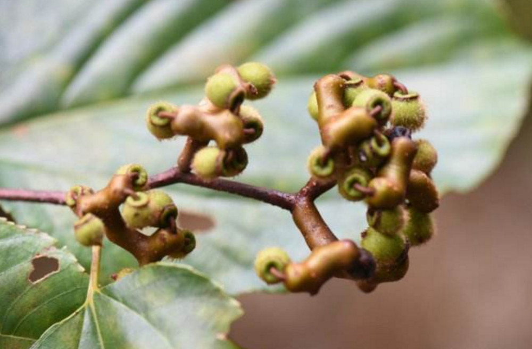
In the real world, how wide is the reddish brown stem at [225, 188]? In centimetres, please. About 0.3 centimetres across.
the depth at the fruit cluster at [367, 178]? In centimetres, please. It's roughly 26.6 centimetres from the lens.
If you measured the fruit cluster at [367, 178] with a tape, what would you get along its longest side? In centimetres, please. It's about 4.9 centimetres long.
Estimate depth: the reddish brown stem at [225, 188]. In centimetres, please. The depth is 28.6 centimetres.
